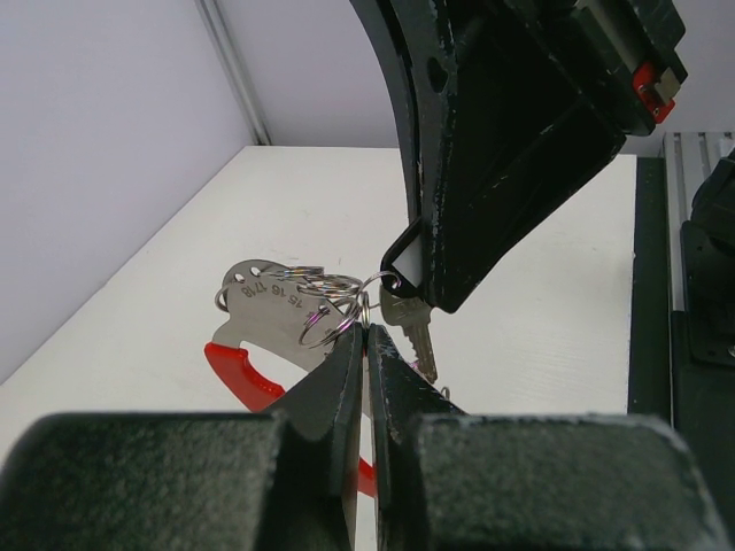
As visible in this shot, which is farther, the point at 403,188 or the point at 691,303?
the point at 403,188

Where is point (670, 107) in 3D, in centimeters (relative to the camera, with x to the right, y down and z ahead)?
(8.8, -5.1, 13.0)

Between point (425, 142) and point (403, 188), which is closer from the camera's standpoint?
point (425, 142)

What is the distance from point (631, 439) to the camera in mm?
33

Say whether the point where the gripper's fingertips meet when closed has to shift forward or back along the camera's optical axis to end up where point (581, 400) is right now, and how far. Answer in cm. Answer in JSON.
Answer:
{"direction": "forward", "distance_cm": 25.2}

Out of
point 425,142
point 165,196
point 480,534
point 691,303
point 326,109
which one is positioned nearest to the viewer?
point 480,534

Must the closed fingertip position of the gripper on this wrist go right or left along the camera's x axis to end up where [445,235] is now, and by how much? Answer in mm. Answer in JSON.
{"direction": "right", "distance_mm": 26}

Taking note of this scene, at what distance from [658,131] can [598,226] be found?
0.773 feet

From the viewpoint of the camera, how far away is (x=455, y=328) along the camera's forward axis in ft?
1.59

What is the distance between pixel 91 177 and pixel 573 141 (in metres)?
0.69

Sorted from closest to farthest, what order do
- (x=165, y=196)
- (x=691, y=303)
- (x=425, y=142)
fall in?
1. (x=425, y=142)
2. (x=691, y=303)
3. (x=165, y=196)

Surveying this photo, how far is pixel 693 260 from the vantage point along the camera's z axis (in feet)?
1.54

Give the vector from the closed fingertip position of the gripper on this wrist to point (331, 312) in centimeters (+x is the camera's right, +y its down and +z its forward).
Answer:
(-1.2, -0.6, 1.3)

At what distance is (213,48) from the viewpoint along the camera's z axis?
0.81m

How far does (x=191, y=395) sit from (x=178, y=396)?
15mm

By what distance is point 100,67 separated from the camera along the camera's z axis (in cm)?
63.1

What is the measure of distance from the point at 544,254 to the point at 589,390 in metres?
0.18

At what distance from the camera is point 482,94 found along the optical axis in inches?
5.02

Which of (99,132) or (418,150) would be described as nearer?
(418,150)

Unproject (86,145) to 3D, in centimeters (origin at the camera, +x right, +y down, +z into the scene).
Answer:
(-40.0, -19.4, 62.9)

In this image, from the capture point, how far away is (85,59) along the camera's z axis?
24.10 inches

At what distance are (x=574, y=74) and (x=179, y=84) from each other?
784 millimetres

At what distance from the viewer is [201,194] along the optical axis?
31.67 inches

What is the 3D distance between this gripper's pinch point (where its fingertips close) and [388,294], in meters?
0.02

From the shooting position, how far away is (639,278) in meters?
0.48

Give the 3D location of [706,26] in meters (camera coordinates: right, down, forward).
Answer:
(0.419, -0.318, 0.556)

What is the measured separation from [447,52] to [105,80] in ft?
2.29
